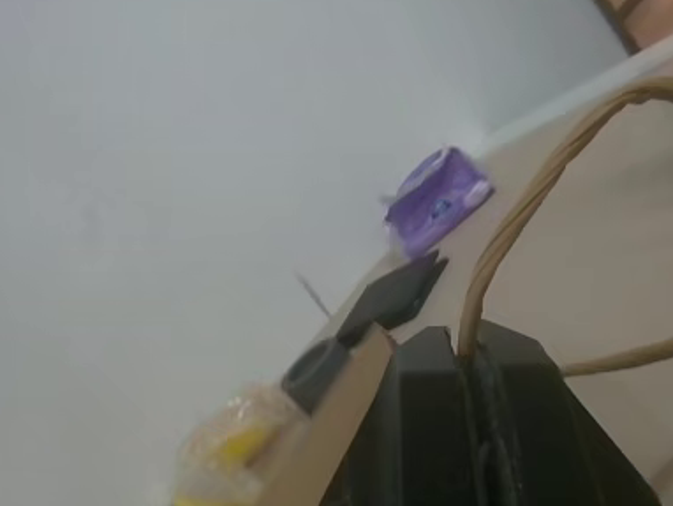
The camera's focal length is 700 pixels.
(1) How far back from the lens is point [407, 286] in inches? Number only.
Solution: 27.4
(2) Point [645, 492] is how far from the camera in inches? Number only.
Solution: 2.4
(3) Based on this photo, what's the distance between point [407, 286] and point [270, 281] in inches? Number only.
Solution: 8.4
